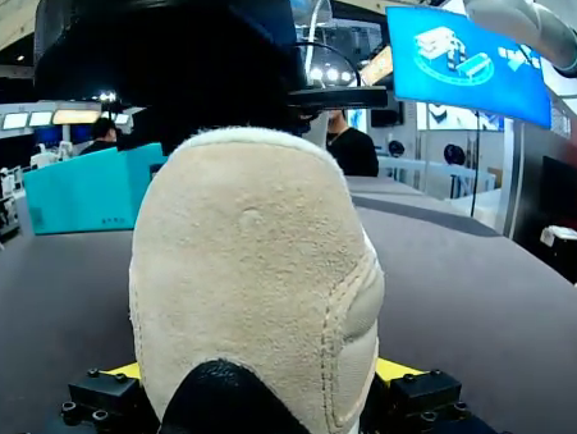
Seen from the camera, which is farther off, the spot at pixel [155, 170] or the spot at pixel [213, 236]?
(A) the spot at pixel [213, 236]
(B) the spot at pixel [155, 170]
(B) the spot at pixel [155, 170]

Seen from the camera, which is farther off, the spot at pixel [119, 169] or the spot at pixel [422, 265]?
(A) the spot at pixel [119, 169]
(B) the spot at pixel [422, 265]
(A) the spot at pixel [119, 169]

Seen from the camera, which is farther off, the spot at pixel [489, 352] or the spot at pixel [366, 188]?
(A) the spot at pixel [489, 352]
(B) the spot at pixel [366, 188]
(B) the spot at pixel [366, 188]

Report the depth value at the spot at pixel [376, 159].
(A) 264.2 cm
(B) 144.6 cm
(B) 144.6 cm

